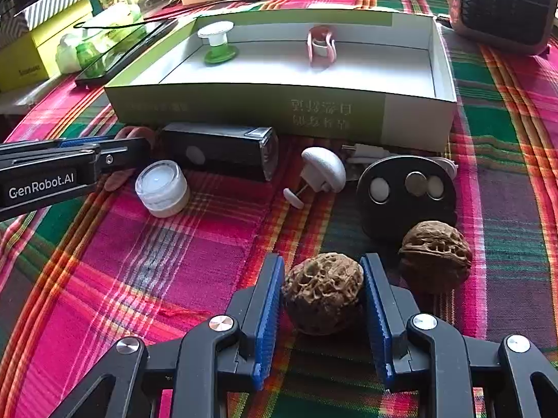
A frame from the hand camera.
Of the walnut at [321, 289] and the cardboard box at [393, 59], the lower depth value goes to the walnut.
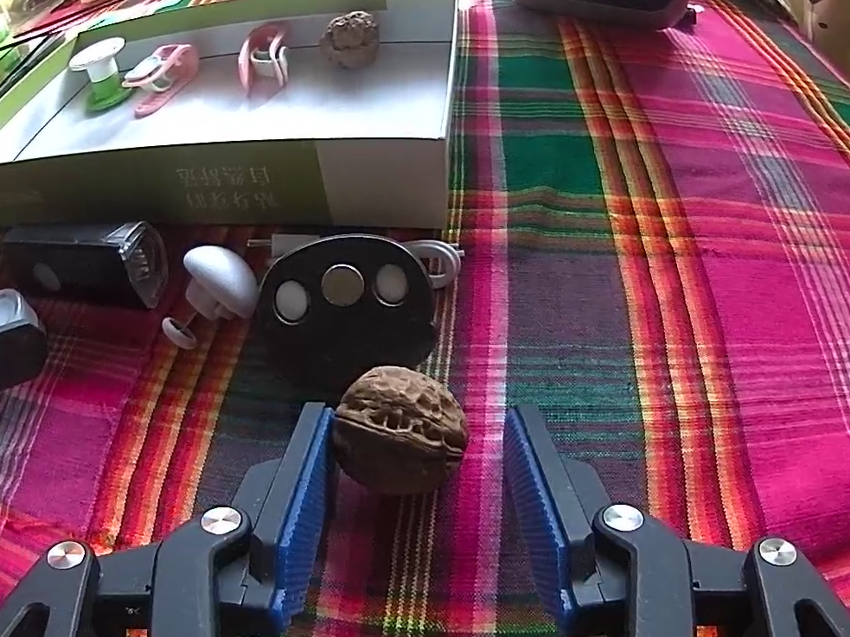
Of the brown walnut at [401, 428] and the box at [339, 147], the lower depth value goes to the brown walnut.
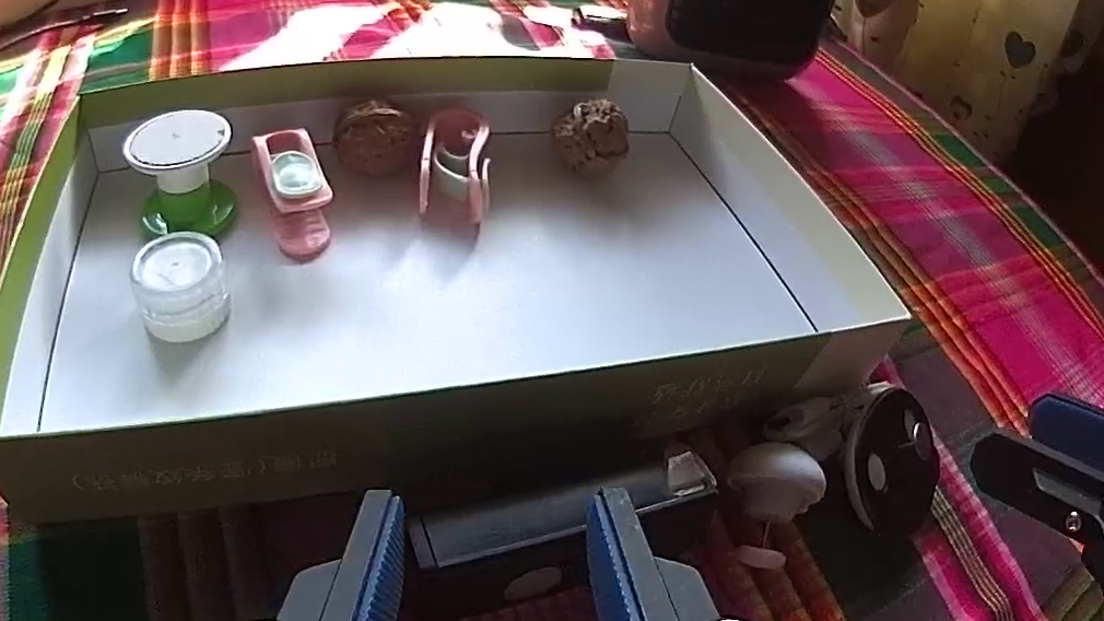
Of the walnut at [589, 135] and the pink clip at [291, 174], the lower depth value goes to the pink clip.
